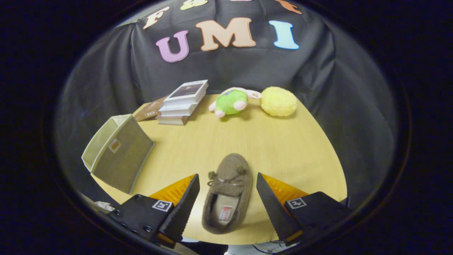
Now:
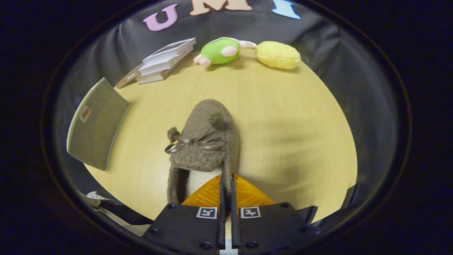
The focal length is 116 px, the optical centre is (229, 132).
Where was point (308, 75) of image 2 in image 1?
[303, 118]
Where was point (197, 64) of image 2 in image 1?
[211, 112]
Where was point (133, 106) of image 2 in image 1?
[157, 145]
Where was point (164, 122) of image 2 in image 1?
[190, 164]
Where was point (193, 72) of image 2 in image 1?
[209, 121]
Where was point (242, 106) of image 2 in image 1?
[251, 154]
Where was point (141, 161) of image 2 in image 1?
hidden
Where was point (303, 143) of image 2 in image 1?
[297, 178]
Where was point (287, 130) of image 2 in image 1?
[285, 170]
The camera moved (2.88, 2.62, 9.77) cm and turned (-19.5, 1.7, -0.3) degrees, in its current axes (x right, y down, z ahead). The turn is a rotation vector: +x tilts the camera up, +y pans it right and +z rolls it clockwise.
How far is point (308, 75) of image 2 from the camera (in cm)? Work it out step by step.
Same point in image 1: (303, 118)
Lens distortion: too large to triangulate
Depth by eye ≈ 30.6 cm
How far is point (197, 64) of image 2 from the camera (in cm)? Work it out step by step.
Same point in image 1: (211, 112)
Lens distortion: too large to triangulate
Depth by eye ≈ 37.4 cm
